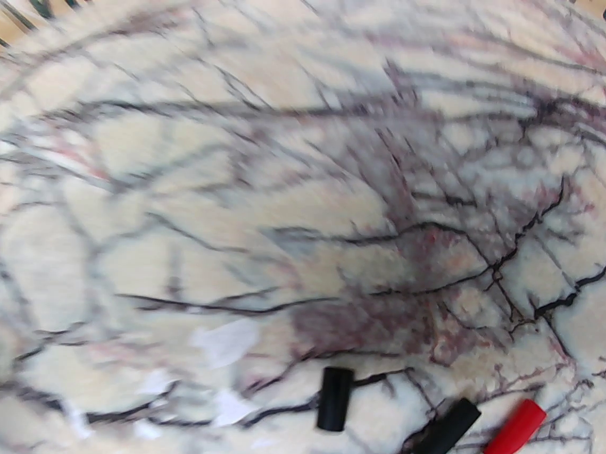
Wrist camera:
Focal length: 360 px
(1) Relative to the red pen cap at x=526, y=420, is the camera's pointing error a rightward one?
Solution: No.
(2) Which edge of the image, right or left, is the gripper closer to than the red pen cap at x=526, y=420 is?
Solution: Left.
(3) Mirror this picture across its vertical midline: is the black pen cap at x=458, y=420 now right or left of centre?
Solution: Left.
